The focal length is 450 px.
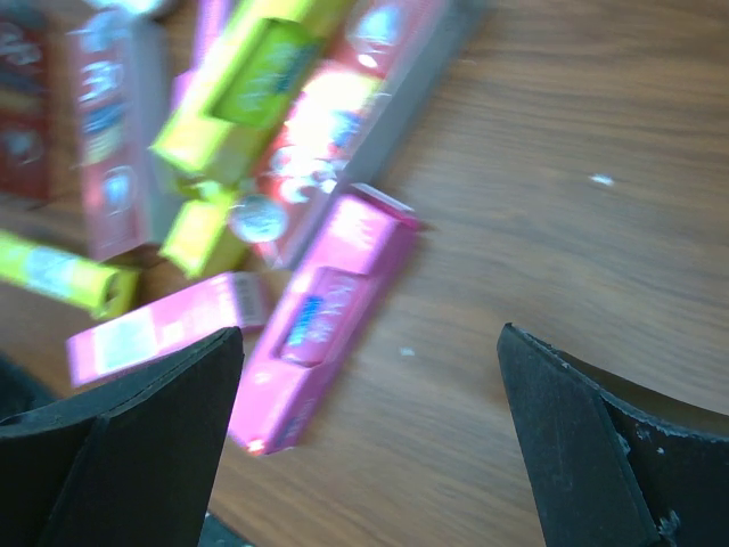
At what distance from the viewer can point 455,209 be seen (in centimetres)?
25.9

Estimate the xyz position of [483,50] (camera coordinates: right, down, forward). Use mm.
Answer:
(64, -134, 260)

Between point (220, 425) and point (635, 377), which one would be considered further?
point (635, 377)

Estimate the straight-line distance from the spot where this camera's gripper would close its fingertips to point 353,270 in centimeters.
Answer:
10.0

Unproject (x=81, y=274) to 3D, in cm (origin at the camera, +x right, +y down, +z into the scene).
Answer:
(-21.7, -0.5, 32.9)

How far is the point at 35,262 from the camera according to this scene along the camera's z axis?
0.349 meters

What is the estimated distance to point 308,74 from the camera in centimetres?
25.8

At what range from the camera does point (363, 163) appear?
0.257 m

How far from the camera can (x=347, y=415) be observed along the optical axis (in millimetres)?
276

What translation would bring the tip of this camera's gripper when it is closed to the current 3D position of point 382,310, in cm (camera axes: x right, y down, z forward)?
(0.7, 0.0, 12.3)

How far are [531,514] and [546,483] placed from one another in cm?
14.6

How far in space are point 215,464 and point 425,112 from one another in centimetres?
22.5

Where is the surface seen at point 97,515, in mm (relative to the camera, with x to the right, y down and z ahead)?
(-46, 39, 73)

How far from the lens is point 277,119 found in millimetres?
264

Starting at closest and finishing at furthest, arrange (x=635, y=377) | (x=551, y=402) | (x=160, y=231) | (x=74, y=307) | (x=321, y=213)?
(x=551, y=402), (x=635, y=377), (x=321, y=213), (x=160, y=231), (x=74, y=307)

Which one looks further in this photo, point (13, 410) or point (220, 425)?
point (13, 410)

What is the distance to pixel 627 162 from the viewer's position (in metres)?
0.225

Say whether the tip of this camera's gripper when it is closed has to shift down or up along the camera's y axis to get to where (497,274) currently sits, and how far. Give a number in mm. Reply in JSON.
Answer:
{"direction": "up", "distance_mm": 21}

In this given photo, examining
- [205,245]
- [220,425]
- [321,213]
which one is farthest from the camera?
[205,245]

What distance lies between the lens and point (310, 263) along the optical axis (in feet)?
0.842

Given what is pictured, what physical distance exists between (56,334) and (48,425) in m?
0.402

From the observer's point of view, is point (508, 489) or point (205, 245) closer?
point (508, 489)

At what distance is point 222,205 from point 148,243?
0.226ft

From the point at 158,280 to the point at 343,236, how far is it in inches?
7.13

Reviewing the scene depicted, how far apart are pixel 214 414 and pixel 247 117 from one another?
182mm

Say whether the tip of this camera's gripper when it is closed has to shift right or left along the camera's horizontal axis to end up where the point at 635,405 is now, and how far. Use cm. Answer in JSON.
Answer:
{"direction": "right", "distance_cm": 4.8}

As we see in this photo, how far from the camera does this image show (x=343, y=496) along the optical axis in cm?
27.3
